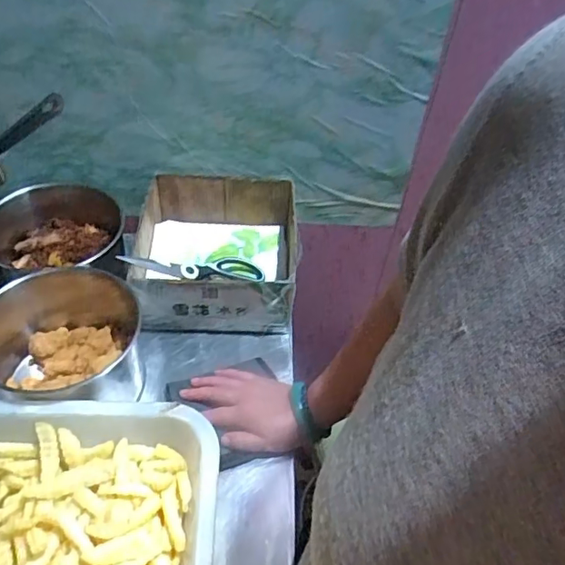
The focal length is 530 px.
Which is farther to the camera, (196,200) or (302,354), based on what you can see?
(302,354)

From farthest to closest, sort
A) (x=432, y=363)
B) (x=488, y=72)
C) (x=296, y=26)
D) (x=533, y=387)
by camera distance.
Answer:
(x=488, y=72) > (x=296, y=26) > (x=432, y=363) > (x=533, y=387)

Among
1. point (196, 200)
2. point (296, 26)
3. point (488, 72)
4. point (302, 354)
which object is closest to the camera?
point (296, 26)

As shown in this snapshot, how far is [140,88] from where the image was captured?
2.324ft

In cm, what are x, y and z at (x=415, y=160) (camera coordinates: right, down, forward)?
(19.4, -17.8, 77.8)

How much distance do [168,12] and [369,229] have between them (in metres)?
0.434

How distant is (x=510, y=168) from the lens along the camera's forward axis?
0.718 feet

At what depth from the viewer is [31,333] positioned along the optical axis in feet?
2.170

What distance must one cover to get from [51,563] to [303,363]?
612mm

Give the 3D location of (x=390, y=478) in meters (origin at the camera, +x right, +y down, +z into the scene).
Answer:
(0.048, 0.088, 0.240)

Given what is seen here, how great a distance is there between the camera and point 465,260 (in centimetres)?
23.3

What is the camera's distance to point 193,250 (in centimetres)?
79.9

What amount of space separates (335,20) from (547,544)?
1.962 feet

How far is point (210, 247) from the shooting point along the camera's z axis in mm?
800

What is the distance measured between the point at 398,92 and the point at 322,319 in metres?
0.421

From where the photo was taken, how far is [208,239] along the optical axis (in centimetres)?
80.3

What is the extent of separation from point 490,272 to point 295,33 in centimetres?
51.9

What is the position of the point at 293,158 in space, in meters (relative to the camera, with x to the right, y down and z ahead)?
(0.016, -0.177, 0.760)

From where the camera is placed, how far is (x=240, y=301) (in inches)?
26.58

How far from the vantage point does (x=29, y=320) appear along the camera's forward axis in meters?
0.658

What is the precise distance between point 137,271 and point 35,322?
14.4cm

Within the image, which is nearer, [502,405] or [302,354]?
[502,405]

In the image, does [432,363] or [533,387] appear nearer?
[533,387]
